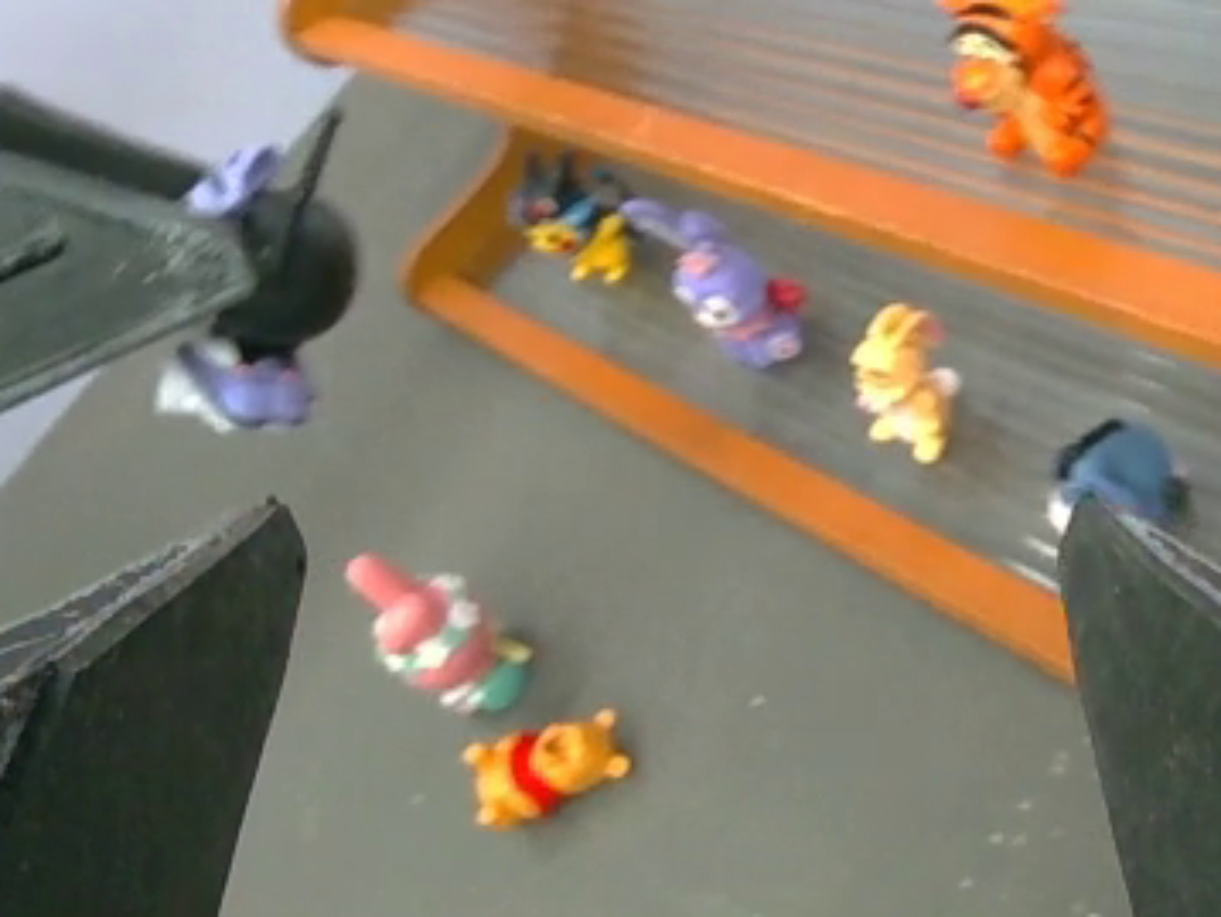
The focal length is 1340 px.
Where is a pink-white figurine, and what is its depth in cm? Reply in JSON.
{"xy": [434, 639], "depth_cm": 47.8}
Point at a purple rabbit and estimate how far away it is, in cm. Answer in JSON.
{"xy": [748, 308], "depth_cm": 50.6}
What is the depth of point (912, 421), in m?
0.46
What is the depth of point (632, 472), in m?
0.56
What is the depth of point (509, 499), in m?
0.58
